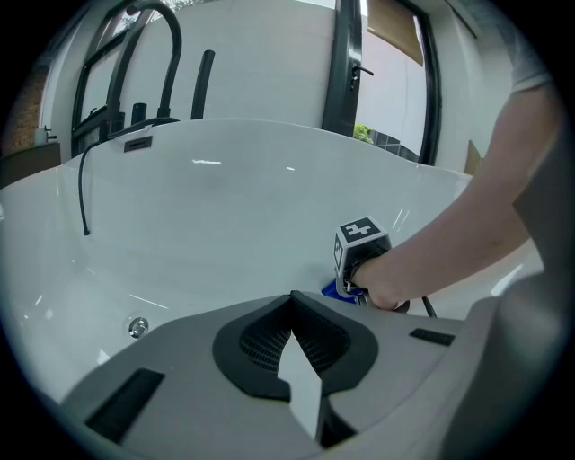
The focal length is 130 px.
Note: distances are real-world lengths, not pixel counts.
Between the point at (x=291, y=164) and the point at (x=374, y=149), the distance is 19.9 centimetres.
The segment joining the point at (x=333, y=245) and the point at (x=402, y=180) has a length of 25.3 centimetres.
The distance from the camera to the point at (x=318, y=140) comes out to 23.8 centimetres.
The camera sees the point at (x=402, y=180) at a depth of 27.4 centimetres.
A string stretched from the point at (x=335, y=155) to the point at (x=318, y=140) would measure 4.7 centimetres.
The point at (x=291, y=164) has a depth from the camera of 24.7 centimetres.
Along the camera's viewing axis, the point at (x=319, y=278) is 32.0 centimetres out.
